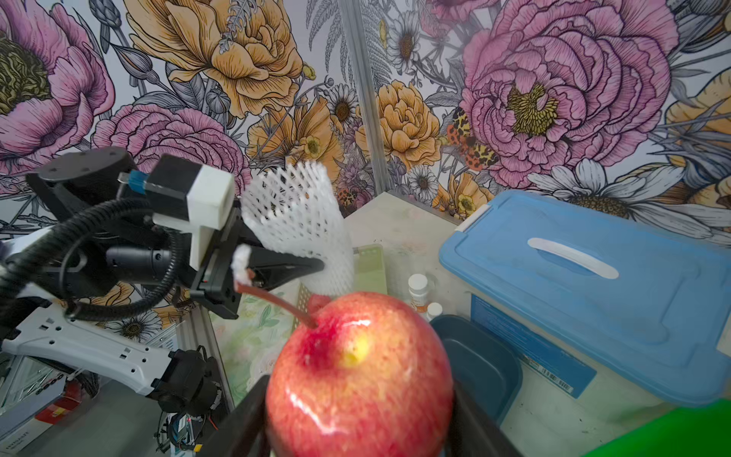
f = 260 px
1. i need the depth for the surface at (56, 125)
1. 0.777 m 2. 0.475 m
2. 0.475 m
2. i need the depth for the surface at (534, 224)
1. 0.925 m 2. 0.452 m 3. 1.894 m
2. 0.452 m
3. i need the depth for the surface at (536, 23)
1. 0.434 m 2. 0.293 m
1. 0.434 m
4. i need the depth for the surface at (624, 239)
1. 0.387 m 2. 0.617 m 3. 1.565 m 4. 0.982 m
1. 0.387 m
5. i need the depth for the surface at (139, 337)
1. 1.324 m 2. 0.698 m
2. 0.698 m
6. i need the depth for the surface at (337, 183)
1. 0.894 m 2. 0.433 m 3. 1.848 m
1. 0.894 m
